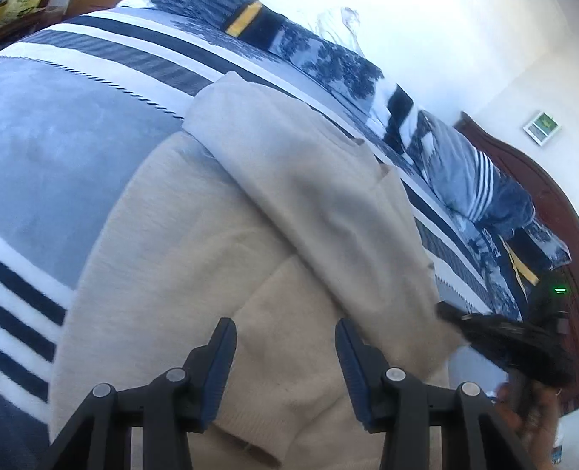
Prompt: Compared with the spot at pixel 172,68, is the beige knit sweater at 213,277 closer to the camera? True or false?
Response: true

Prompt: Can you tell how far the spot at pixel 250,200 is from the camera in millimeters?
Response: 247 mm

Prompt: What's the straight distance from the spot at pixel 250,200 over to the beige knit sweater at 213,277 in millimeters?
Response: 93 mm

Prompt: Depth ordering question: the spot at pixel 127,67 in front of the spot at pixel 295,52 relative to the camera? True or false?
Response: true

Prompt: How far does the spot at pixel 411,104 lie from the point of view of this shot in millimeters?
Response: 810 mm

